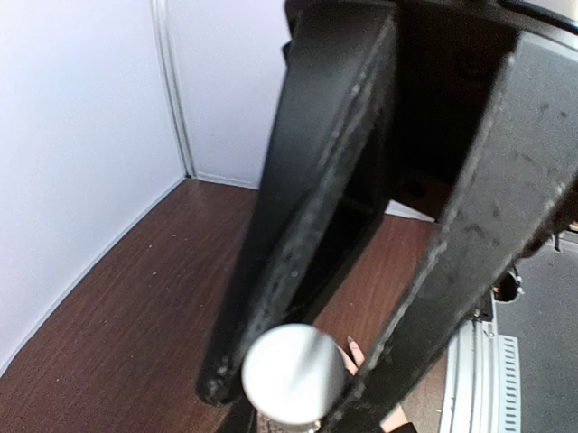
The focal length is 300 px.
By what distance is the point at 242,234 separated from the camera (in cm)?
63.2

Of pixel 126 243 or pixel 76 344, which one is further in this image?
pixel 126 243

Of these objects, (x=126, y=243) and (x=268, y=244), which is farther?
(x=126, y=243)

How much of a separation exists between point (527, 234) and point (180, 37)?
2.720 ft

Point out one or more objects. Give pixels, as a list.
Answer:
- small bottle [293,372]

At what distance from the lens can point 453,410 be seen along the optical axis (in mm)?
325

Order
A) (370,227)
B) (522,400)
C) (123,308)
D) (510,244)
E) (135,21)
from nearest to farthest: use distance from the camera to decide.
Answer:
1. (510,244)
2. (370,227)
3. (522,400)
4. (123,308)
5. (135,21)

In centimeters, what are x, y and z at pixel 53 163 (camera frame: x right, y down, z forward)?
(-47.8, -12.2, 45.7)

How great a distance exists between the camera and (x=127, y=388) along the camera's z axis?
36.4cm

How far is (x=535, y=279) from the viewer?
0.48m

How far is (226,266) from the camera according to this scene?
0.56 m

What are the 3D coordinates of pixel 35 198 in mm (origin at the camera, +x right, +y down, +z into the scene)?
(-497, -53, 429)

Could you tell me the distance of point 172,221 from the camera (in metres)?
0.68

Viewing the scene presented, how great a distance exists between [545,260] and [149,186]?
98.4 centimetres

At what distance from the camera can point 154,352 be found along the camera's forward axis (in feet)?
1.37

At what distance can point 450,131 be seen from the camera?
64mm

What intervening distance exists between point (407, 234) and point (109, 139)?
2.269 ft

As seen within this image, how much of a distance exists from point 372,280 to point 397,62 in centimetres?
50.0
